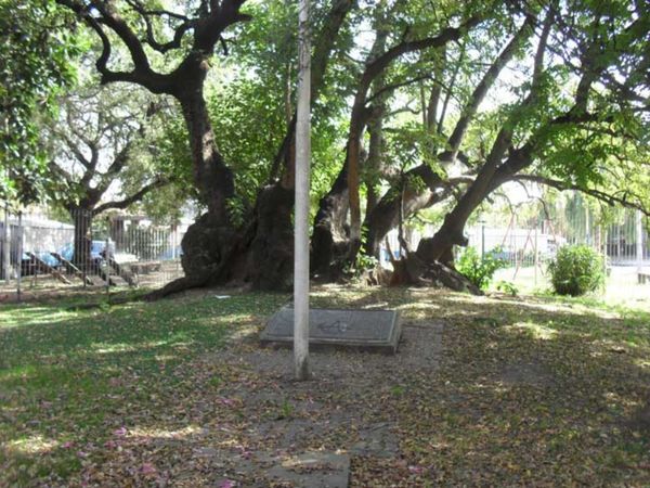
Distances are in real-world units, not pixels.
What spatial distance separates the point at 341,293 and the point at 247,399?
22.7ft

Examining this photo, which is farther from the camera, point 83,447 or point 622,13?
point 622,13

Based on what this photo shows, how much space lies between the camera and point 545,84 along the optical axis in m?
9.59

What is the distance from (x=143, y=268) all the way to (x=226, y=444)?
58.4 ft

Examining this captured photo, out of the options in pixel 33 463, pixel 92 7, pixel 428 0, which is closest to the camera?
pixel 33 463

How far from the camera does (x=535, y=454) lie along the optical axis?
527 centimetres

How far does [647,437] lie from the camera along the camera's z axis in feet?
18.4

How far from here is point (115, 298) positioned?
16.1 meters

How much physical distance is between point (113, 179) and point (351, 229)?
48.1 feet

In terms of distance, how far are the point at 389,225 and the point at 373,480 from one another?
12612 millimetres

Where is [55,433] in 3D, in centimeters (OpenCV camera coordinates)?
(-226, 159, 566)

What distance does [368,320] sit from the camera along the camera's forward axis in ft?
31.6

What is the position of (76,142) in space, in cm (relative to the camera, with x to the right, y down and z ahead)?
(-916, -373, 2483)

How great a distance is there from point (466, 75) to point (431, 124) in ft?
10.2

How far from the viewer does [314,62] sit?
1141 cm

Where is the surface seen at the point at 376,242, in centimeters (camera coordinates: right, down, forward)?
(130, -4, 1706)

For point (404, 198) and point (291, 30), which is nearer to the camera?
point (291, 30)

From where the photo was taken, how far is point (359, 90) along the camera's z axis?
1265 cm

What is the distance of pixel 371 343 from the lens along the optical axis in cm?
892

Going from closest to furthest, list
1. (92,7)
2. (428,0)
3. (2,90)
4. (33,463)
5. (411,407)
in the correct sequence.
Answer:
1. (33,463)
2. (411,407)
3. (2,90)
4. (428,0)
5. (92,7)

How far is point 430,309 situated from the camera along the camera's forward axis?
12.1m

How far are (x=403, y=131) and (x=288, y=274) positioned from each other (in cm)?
396
